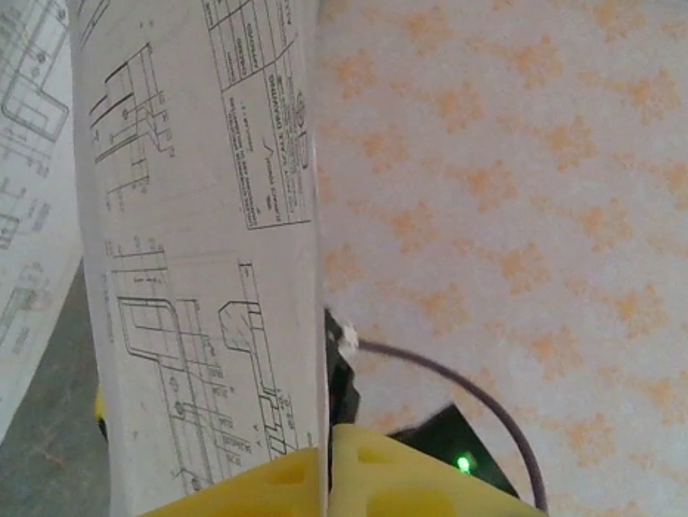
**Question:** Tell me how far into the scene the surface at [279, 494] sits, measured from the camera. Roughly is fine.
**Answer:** About 73 mm.

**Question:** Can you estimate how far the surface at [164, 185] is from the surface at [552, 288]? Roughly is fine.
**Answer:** Around 535 mm.

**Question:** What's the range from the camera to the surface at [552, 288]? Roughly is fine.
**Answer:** I'd say 612 mm.

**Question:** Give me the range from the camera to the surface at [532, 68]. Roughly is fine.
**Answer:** That's 622 mm.

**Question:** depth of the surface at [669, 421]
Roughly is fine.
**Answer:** Maybe 591 mm.

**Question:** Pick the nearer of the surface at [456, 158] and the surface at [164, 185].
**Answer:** The surface at [164, 185], it seems.

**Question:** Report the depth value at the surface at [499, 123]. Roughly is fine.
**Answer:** The camera is 625 mm from the surface at [499, 123].

